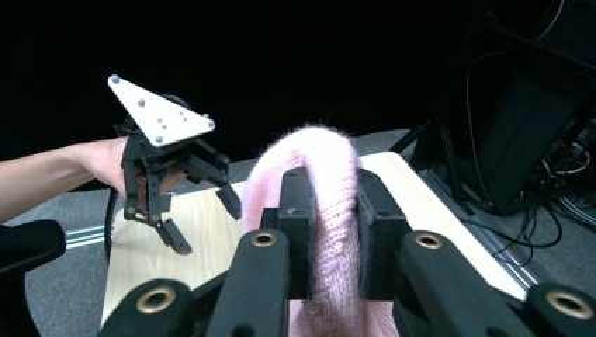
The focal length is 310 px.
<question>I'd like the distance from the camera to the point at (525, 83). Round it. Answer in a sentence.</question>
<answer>The point at (525, 83) lies at roughly 46 inches from the camera.</answer>
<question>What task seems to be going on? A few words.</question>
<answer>Picking up a knitted item</answer>
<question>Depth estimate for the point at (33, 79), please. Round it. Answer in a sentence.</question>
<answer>Relative to the camera, the point at (33, 79) sits at a depth of 36 inches.</answer>
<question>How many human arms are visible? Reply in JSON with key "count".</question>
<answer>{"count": 1}</answer>
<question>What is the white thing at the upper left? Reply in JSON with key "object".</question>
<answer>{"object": "triangular plate with round markers"}</answer>
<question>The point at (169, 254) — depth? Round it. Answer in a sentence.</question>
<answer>Relative to the camera, the point at (169, 254) sits at a depth of 19 inches.</answer>
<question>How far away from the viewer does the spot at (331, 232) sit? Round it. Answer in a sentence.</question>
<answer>From where the picture was taken, the spot at (331, 232) is about 3 inches away.</answer>
